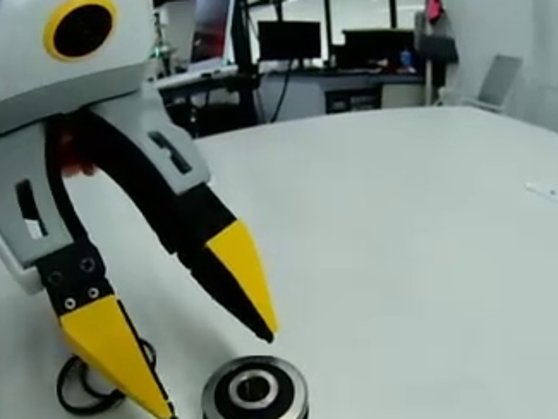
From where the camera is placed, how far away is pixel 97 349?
0.10 metres

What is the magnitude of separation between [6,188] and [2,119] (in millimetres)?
27

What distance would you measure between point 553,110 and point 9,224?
221.6cm

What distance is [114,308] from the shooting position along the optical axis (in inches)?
4.23

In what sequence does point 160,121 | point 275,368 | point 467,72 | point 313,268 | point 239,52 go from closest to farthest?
point 275,368 < point 160,121 < point 313,268 < point 239,52 < point 467,72

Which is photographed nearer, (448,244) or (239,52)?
(448,244)

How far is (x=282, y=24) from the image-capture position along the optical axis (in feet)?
7.47

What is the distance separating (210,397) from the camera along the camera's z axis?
0.13m

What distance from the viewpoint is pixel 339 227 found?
28.8 centimetres

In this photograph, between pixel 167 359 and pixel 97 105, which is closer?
pixel 97 105

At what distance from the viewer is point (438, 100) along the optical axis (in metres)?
2.14

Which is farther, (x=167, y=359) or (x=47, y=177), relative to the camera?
(x=167, y=359)

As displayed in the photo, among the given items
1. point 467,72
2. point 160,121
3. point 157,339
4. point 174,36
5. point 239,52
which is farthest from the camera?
point 174,36

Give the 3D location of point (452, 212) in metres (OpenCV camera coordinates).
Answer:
(0.160, -0.002, 0.311)

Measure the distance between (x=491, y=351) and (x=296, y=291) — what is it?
120 mm

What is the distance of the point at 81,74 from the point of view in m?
0.12

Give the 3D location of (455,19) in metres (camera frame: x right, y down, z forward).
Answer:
(1.142, -1.299, 1.969)

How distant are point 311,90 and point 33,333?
1.90 m

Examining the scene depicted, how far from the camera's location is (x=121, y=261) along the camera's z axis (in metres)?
0.26

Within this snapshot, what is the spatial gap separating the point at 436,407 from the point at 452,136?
0.56 meters

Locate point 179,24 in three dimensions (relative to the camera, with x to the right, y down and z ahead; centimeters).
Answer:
(-122.8, -241.8, 413.9)

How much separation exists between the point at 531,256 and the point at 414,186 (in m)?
0.15

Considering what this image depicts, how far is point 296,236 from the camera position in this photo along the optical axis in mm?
278
